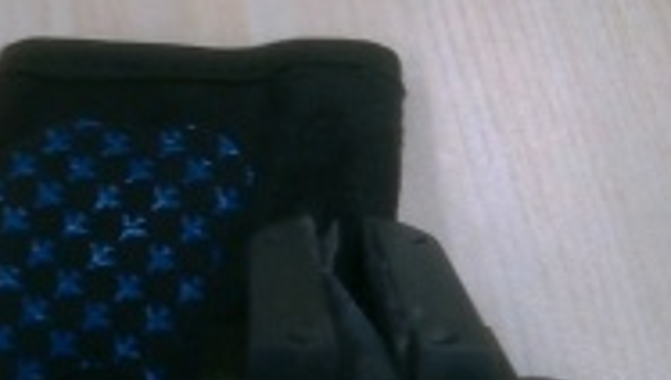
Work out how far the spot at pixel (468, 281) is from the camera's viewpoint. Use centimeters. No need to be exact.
13 centimeters
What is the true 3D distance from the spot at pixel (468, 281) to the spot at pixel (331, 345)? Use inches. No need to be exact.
2 inches
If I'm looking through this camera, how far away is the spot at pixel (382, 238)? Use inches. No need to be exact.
4 inches
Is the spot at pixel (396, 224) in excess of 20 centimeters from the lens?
No
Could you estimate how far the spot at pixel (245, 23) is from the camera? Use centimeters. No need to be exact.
14 centimeters
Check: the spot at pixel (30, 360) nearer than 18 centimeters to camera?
Yes
